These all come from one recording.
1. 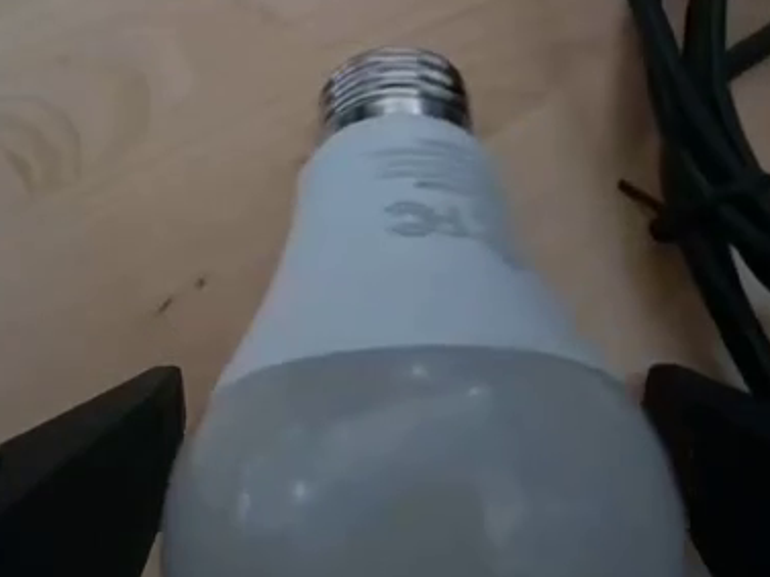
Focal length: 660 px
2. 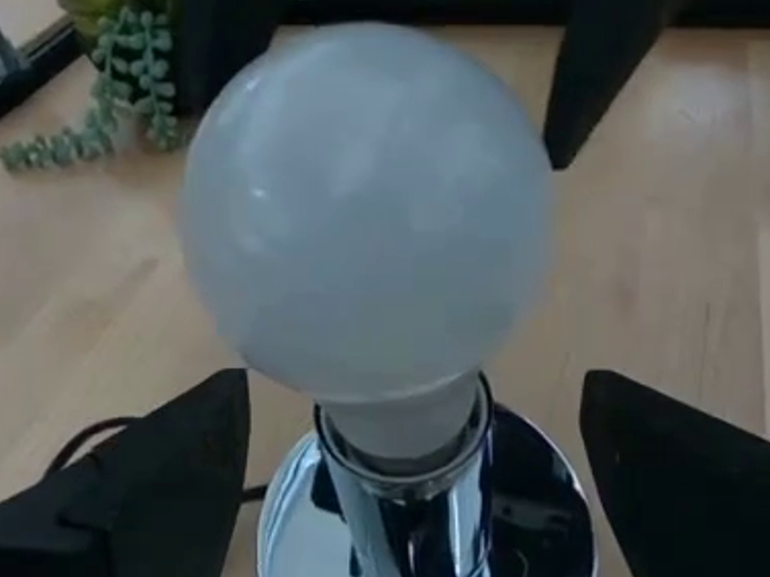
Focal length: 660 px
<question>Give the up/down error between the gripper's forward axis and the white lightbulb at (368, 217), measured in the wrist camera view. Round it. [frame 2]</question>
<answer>Up 3 centimeters</answer>
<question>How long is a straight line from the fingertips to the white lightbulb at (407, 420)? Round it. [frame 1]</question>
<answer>5 centimeters</answer>
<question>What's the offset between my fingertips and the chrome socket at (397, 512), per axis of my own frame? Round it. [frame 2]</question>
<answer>Left 0 centimeters, down 4 centimeters and forward 3 centimeters</answer>
